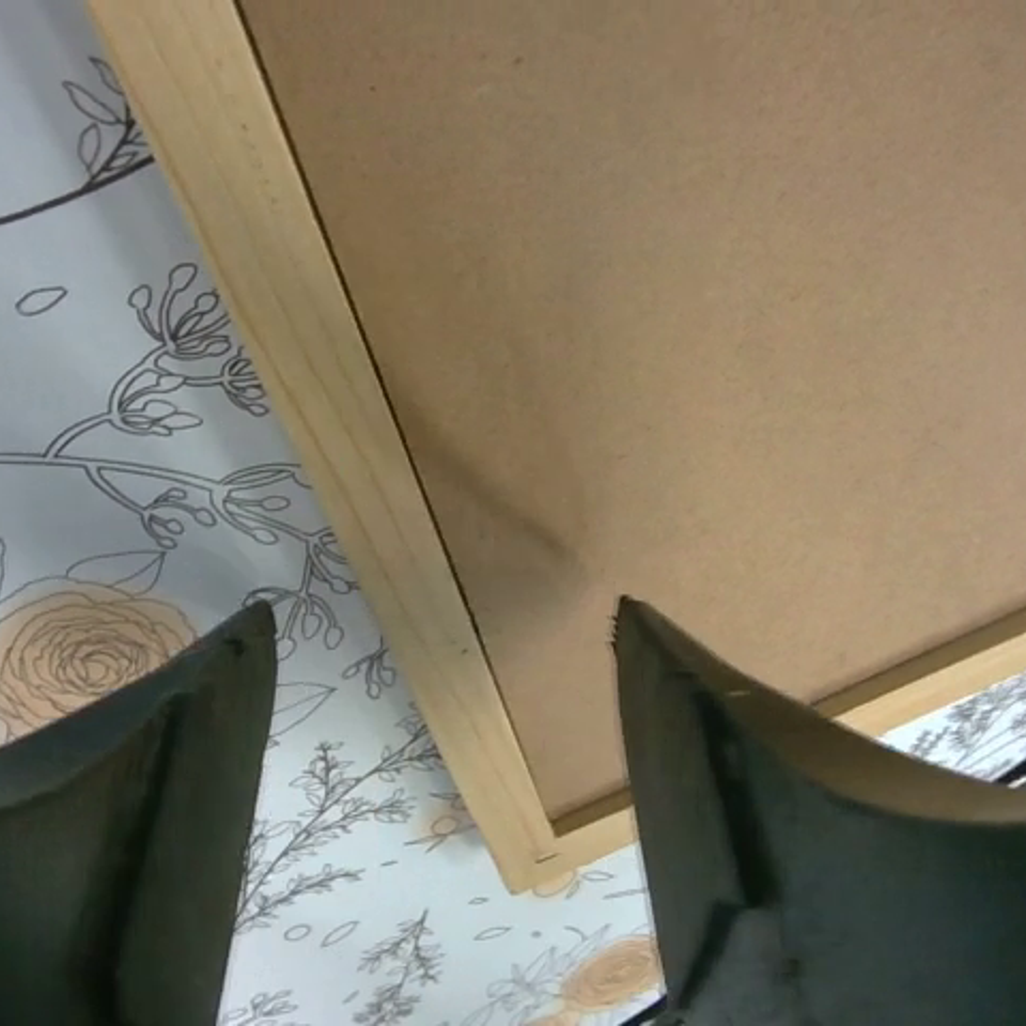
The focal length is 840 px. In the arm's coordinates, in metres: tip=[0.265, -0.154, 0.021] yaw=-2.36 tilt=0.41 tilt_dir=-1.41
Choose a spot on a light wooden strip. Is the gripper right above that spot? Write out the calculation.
Light wooden strip: pixel (182, 54)
Going straight down, the gripper lands at: (440, 617)
Error right in the picture ≈ -0.031 m
Error up in the picture ≈ 0.090 m
Picture right, in the arm's axes = (cos(yaw), sin(yaw)) = (cos(-2.36), sin(-2.36)) = (-0.710, -0.704)
Picture up, in the arm's axes = (-sin(yaw), cos(yaw)) = (0.704, -0.710)
Move = error right · picture right + error up · picture up = -0.031 · (-0.710, -0.704) + 0.090 · (0.704, -0.710) = (0.085, -0.042) m
New position = tip + move = (0.265, -0.154) + (0.085, -0.042) = (0.350, -0.196) m
Length of the move = √(0.085² + (-0.042)²) = 0.095 m
Lined up (within 0.02 m)? 0.095 ≥ 0.02, so no
